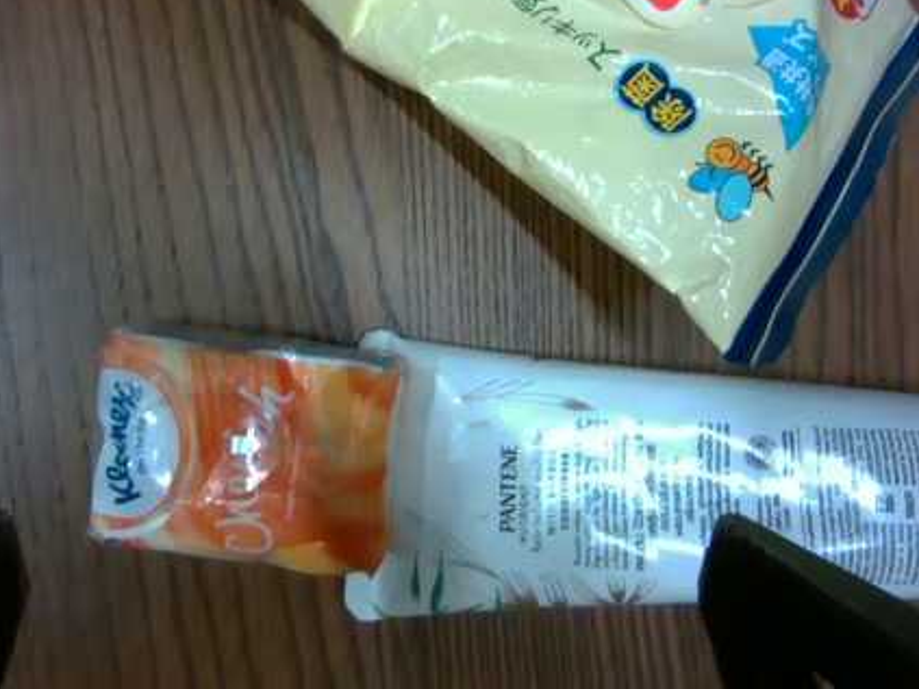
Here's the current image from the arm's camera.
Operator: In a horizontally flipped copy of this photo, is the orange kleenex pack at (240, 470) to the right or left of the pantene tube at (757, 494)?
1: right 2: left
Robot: 1
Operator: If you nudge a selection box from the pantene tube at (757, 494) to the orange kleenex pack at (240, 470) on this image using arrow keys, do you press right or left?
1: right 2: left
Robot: 2
